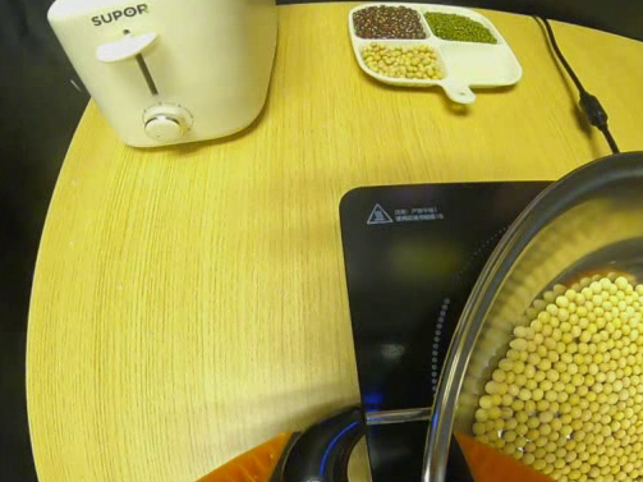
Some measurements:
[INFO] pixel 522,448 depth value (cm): 16.0
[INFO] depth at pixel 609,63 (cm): 36.4
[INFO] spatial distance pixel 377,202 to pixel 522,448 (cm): 16.5
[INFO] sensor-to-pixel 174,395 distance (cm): 22.0
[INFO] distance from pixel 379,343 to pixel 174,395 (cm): 13.3
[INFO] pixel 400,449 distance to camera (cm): 16.2
